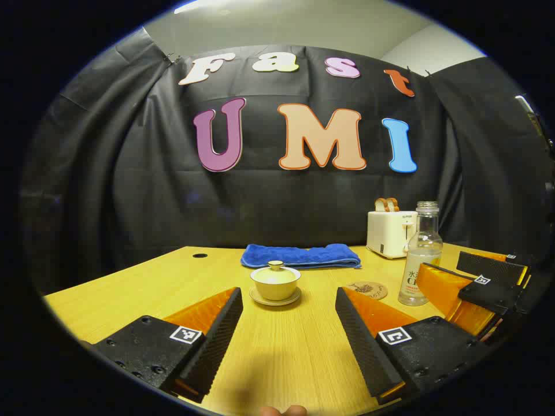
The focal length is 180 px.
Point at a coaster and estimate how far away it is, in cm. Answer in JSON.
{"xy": [367, 289], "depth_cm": 33.2}
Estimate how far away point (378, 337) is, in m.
0.067
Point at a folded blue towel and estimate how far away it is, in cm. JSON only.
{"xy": [300, 256], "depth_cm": 49.6}
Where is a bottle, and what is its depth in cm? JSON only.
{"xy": [421, 255], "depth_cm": 23.6}
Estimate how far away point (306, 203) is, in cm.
70.2
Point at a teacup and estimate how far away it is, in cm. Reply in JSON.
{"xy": [275, 284], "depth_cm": 27.6}
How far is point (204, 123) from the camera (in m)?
0.642
